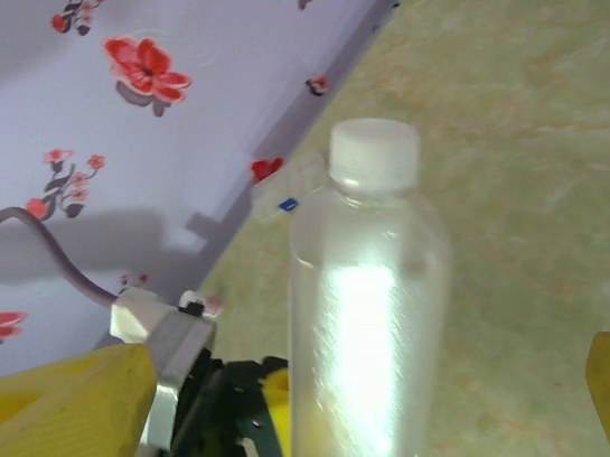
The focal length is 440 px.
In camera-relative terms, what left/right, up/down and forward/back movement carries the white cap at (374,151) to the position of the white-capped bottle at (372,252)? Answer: left 0 centimeters, down 3 centimeters, back 0 centimeters
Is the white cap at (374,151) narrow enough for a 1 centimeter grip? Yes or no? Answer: no
